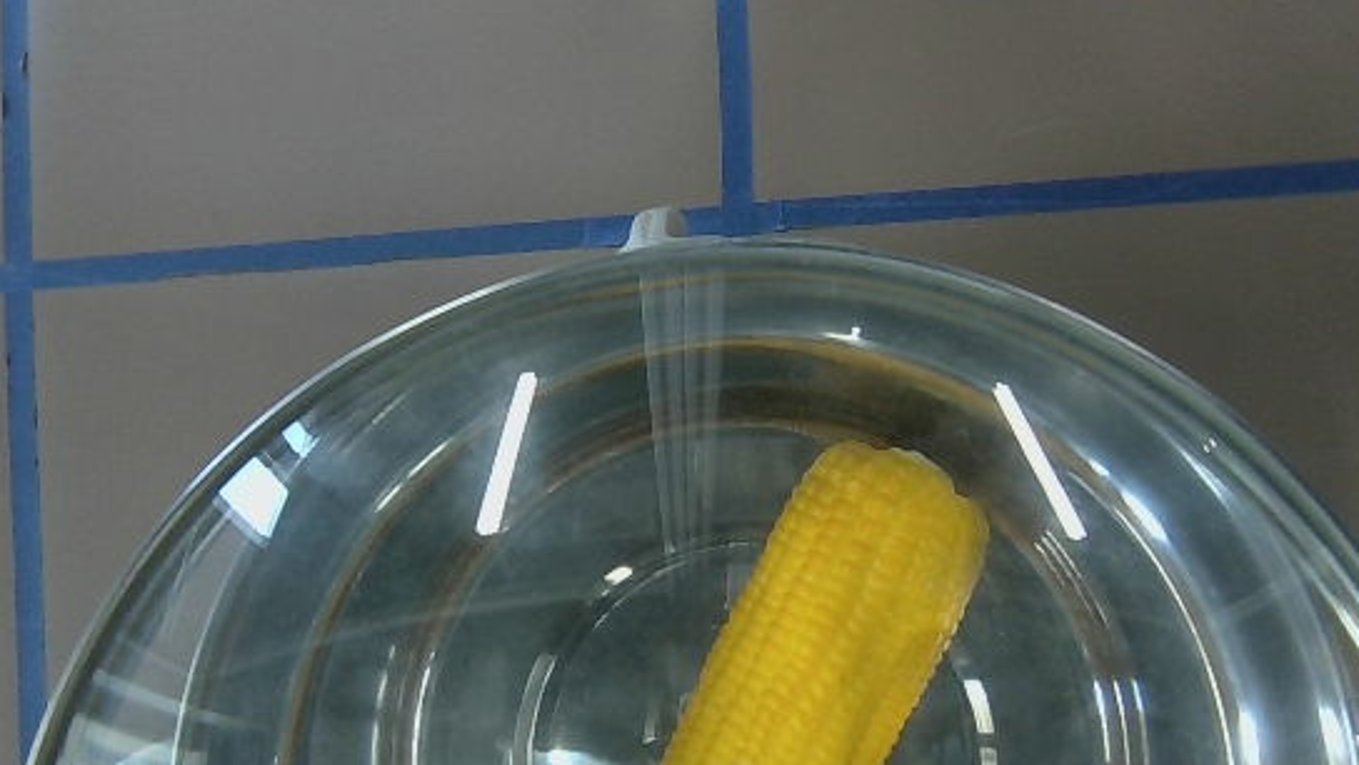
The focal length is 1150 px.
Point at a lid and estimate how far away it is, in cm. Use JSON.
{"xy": [363, 718], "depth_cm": 27.0}
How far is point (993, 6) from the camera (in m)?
0.367
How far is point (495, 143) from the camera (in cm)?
37.6
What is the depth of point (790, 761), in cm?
26.8
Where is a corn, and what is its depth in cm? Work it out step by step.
Position in the image: (848, 618)
Opposite edges: (727, 625), (907, 717)
Size in the image = √((907 − 727)² + (717 − 625)²) = 202 px
Actual size ≈ 4.9 cm
Distance from the camera = focal length × actual size ÷ size in the image = 1150 × 4.9 ÷ 202 = 27.9 cm
